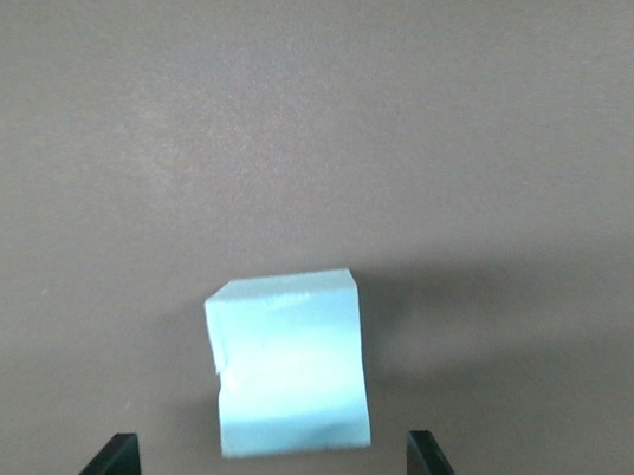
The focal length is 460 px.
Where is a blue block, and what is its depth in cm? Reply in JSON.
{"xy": [283, 331], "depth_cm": 16.9}
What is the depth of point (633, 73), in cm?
20.4
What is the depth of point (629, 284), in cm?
21.7
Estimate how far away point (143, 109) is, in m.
0.212
